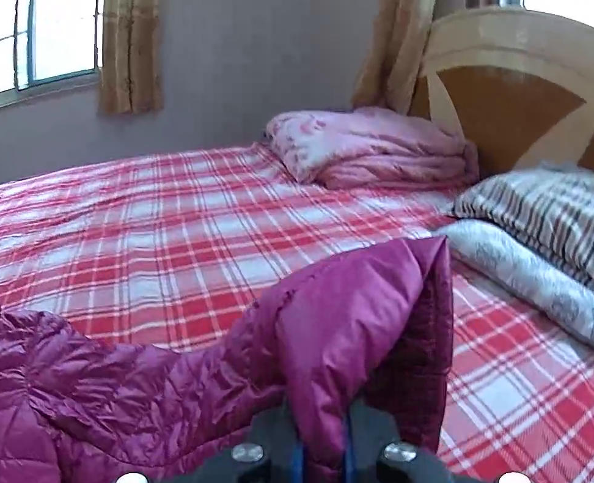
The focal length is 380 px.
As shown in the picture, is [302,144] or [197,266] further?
[302,144]

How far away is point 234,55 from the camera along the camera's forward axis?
189.3cm

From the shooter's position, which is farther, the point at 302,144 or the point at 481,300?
the point at 302,144

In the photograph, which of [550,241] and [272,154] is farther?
[272,154]

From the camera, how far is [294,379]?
3.61 inches

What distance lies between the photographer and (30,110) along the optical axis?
1631 millimetres

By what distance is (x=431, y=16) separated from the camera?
3.407ft

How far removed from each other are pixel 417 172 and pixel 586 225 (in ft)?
1.630

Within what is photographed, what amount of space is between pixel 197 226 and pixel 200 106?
152.0 centimetres

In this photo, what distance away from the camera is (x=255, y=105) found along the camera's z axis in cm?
204.6

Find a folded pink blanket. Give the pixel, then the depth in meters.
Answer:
[366, 150], 0.892 meters

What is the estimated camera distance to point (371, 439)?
77 millimetres

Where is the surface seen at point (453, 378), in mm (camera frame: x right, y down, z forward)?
(158, 136, 339)

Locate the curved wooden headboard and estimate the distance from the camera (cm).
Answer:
(574, 70), 61.8 cm

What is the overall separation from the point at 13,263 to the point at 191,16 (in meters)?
1.720

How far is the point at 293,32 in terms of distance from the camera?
192.4 centimetres

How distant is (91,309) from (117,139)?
175.1cm

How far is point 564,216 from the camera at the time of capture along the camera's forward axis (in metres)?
0.469

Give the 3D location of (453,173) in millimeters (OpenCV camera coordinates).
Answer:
(414, -189, 930)
